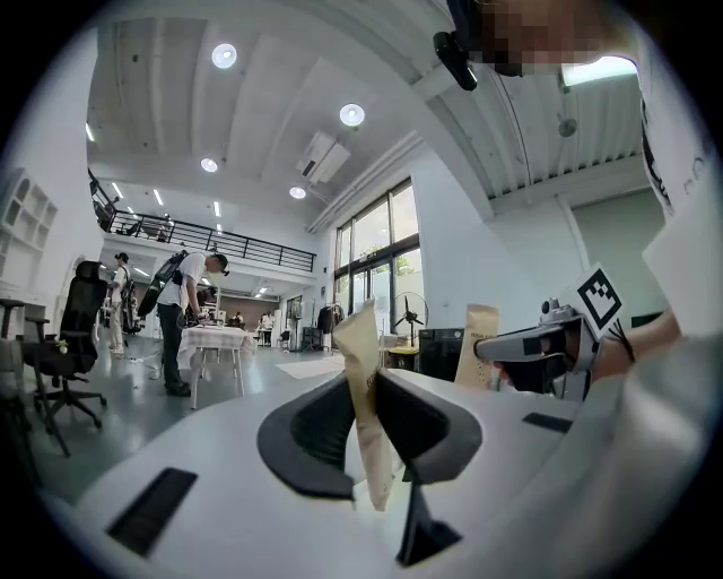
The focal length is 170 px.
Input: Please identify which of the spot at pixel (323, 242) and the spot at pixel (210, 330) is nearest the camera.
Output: The spot at pixel (210, 330).
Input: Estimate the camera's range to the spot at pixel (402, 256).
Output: 3.70 metres.
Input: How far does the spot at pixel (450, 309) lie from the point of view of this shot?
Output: 2.43 metres.
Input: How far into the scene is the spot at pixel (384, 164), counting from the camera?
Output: 3.69 metres.
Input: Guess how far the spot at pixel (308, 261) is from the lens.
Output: 6.51 metres.
